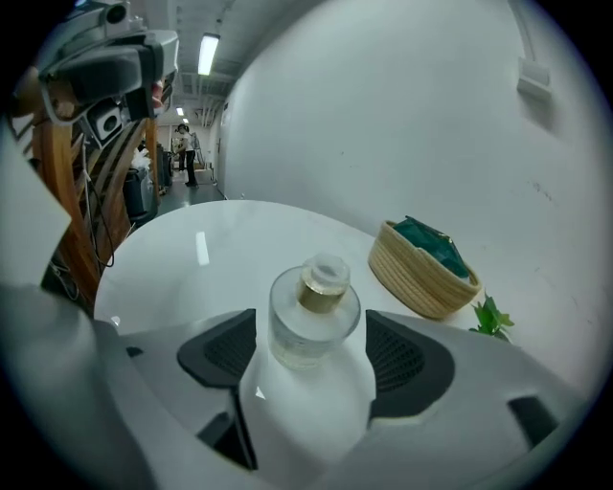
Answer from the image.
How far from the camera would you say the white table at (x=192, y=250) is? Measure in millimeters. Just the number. 214
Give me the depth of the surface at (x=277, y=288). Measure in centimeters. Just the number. 9.1
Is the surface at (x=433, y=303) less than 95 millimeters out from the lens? no
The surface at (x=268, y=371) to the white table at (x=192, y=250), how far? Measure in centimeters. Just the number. 22.6
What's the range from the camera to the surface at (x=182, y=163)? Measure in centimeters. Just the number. 248.1
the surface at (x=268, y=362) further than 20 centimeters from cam no
